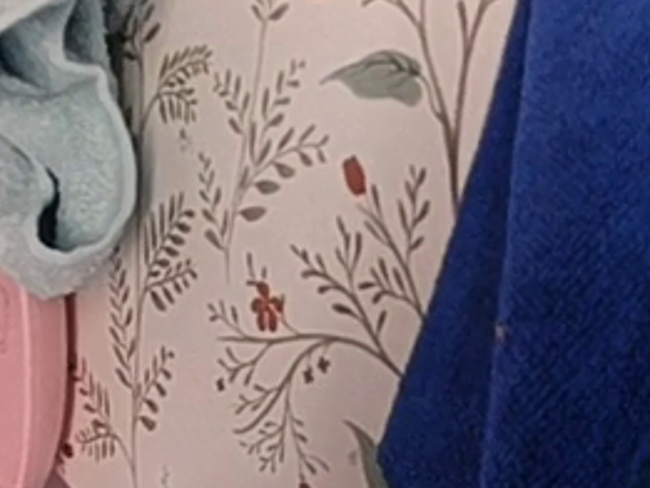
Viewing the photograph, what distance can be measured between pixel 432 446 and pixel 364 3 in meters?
0.10

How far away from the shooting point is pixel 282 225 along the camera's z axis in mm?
221

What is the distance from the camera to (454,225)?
17.6 cm

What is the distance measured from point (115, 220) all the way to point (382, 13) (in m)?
0.10

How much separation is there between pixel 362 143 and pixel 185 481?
0.13 metres

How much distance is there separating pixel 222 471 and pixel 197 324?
1.74 inches

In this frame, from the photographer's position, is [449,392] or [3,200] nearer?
[449,392]

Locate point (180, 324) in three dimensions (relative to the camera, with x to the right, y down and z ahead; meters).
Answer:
(-0.045, 0.024, 0.259)

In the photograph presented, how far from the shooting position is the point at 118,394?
0.29m

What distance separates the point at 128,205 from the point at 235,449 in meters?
0.08

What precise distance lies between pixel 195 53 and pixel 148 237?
0.06 metres

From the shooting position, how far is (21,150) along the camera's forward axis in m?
0.27

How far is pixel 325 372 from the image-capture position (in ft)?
0.69

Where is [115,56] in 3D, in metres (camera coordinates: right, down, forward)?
(-0.074, -0.065, 0.287)

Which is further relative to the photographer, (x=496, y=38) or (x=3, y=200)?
(x=3, y=200)

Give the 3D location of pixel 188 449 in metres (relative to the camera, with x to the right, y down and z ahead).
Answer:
(-0.044, 0.063, 0.259)

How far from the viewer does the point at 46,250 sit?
24.0 centimetres

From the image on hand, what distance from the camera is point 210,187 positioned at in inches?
9.61

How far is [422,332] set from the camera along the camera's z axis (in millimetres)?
184

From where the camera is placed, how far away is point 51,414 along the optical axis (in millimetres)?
302
